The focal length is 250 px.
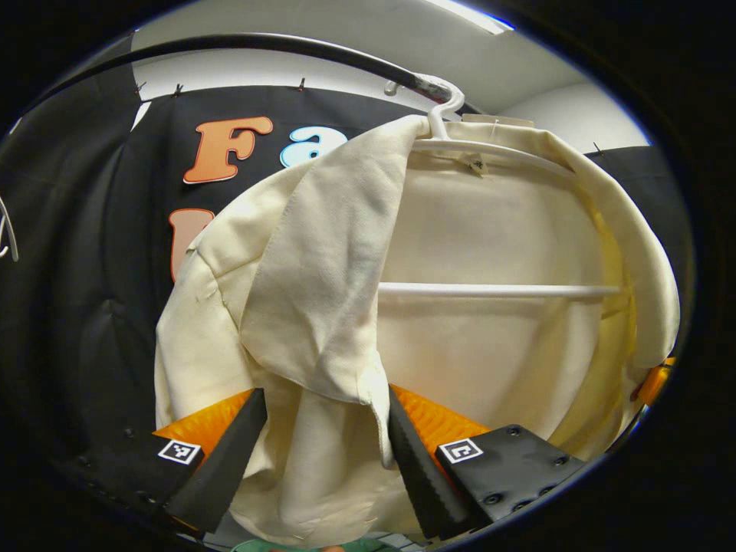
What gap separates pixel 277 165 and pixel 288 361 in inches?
29.38

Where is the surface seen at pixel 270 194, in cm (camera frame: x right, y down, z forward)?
(-6.0, -6.0, 14.0)

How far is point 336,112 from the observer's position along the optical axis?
0.766 meters

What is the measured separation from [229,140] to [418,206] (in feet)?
2.708

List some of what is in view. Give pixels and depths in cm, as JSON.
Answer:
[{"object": "cream jacket", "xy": [324, 253], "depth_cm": 10.9}]

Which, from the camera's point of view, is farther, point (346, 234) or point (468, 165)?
point (468, 165)

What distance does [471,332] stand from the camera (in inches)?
4.99

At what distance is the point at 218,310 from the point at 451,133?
19.7 centimetres

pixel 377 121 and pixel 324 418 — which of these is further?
pixel 377 121

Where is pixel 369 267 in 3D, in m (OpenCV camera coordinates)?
(0.001, -0.004, 0.106)

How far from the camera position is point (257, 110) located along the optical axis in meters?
0.662

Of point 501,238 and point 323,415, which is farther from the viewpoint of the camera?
point 501,238

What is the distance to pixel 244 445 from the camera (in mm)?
77

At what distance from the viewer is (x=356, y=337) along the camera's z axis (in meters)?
0.104

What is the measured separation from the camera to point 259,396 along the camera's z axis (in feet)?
0.370

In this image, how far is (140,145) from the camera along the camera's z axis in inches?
18.38

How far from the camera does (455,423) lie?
89 mm

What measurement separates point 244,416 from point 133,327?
82.5cm
